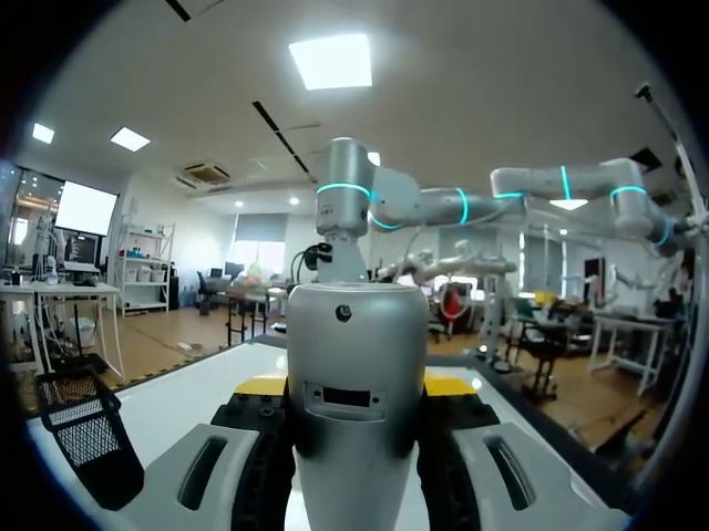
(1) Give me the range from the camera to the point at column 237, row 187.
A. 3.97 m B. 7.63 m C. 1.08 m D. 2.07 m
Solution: A. 3.97 m
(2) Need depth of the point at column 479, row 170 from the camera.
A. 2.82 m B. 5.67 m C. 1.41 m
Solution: A. 2.82 m
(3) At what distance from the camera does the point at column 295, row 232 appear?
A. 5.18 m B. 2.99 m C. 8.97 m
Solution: A. 5.18 m
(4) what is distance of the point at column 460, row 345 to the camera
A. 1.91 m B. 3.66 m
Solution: B. 3.66 m
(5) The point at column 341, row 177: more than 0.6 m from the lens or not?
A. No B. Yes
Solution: A. No
